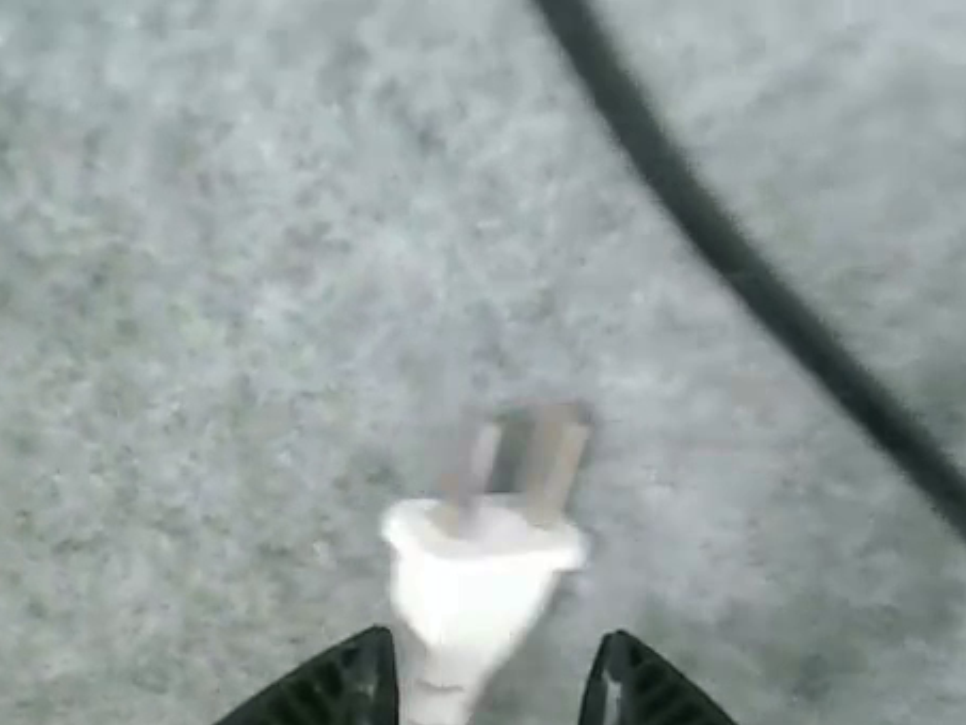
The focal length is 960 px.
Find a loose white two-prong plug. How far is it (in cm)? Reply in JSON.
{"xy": [463, 587], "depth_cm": 12.2}
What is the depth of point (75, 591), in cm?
13.4
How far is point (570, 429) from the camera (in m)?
0.126
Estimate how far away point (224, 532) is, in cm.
13.1
